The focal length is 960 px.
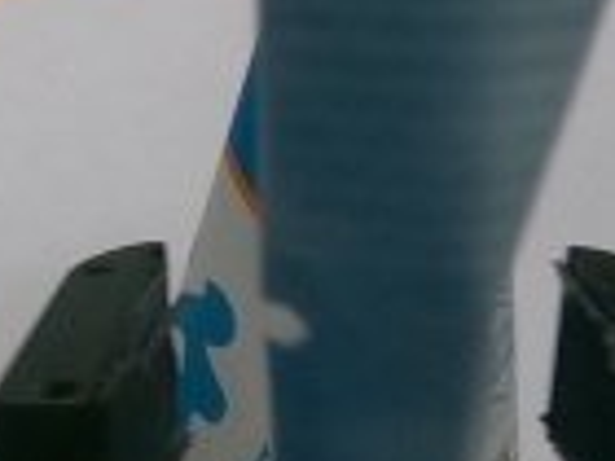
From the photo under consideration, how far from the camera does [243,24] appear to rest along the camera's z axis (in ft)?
1.271

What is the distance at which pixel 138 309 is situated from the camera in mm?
92

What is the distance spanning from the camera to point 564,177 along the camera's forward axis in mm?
351

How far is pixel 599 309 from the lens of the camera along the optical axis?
9.2 cm

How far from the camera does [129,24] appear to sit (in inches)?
14.68

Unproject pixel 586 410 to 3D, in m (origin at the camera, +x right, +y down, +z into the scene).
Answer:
(0.027, 0.018, 0.093)

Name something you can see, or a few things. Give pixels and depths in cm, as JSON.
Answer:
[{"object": "pouch", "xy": [406, 261], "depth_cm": 8.2}]

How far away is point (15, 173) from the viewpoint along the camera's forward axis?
0.300 m

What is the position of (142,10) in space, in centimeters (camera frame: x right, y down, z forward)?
(-6.4, -8.4, 38.1)

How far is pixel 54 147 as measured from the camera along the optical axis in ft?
1.027

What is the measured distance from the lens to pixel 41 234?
11.12 inches
